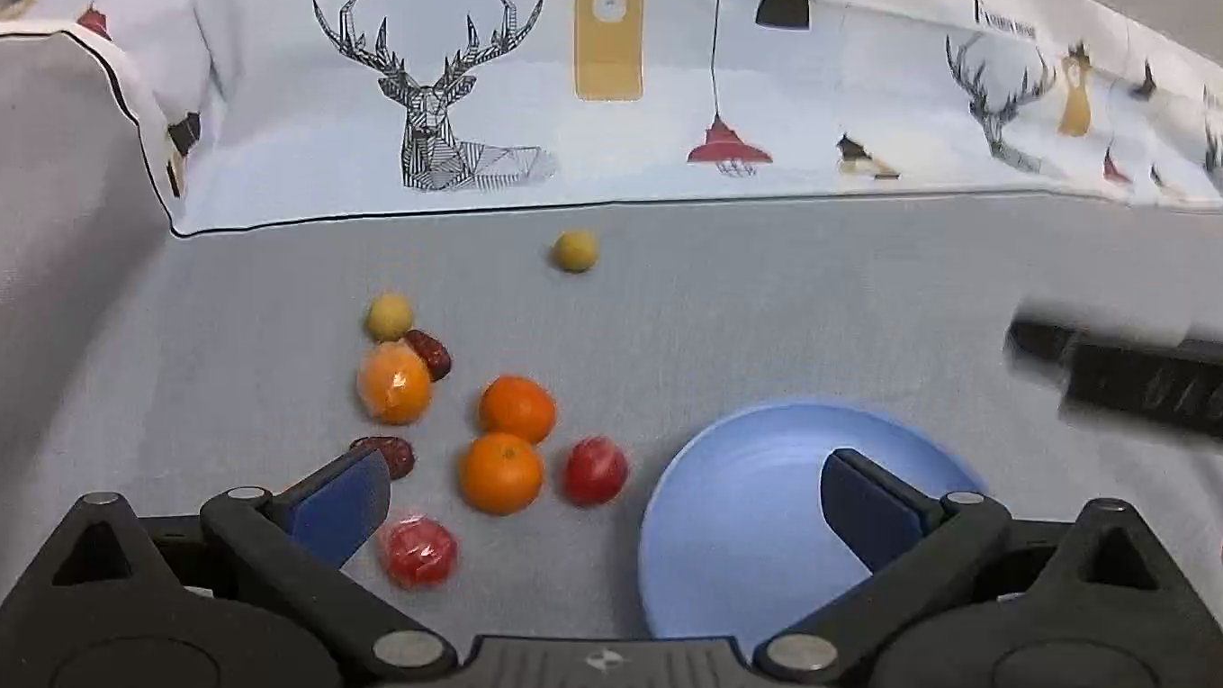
Does nudging the small yellow fruit @ (391,314) on its left side, as the camera sees it, move it closer or farther, relative to the tomato @ (596,469)?
[A] closer
[B] farther
A
If the camera were level and pointing due north, would the small yellow fruit @ (391,314) be toward the west or east?
[A] west
[B] east
A
